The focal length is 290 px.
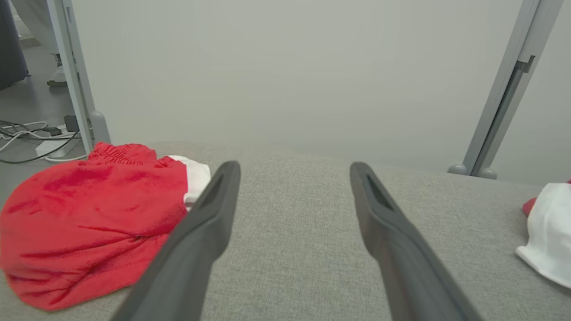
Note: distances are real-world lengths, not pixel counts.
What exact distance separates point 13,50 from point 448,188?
219.0cm

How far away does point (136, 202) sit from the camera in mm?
253

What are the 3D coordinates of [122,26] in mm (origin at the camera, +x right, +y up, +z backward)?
(-380, 315, -683)

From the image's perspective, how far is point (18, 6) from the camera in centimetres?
153.6

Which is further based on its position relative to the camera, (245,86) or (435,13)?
(245,86)

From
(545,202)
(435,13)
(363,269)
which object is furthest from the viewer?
(435,13)

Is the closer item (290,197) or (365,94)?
(290,197)

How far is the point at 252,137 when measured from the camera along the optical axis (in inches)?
29.64

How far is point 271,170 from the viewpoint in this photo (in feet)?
1.232

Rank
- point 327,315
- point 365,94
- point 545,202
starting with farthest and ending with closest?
point 365,94
point 545,202
point 327,315

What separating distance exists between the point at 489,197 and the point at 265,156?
29.4cm

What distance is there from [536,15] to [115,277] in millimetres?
750

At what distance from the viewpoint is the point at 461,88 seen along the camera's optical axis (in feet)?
1.916

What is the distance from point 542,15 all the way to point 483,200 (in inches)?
17.09

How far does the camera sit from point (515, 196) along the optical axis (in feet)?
1.124

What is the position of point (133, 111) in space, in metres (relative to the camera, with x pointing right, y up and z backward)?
(-0.405, 0.132, -0.794)

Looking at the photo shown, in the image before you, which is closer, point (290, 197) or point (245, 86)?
point (290, 197)

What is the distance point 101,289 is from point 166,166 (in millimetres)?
132

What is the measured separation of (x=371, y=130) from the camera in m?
0.672

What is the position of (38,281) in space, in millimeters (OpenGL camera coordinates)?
(-172, -85, -208)

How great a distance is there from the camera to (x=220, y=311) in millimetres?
206

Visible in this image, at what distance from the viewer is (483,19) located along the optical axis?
20.28 inches

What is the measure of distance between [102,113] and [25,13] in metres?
1.328
